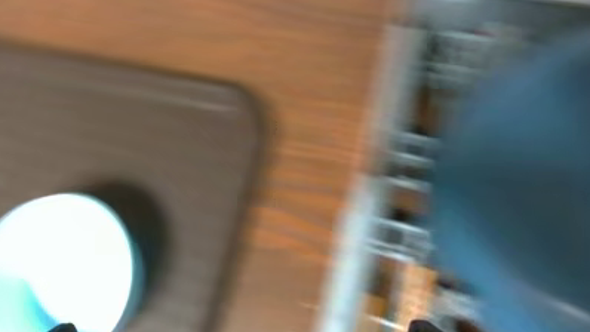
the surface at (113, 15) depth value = 44.1 centimetres
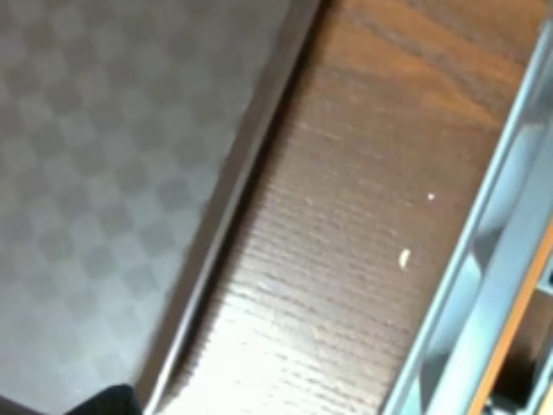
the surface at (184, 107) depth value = 28.5 centimetres
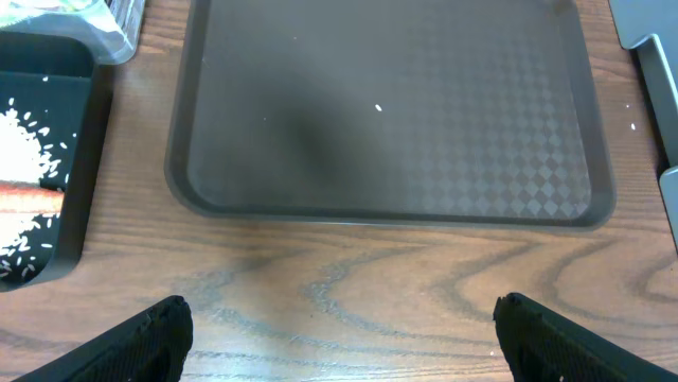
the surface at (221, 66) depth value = 31.6 centimetres
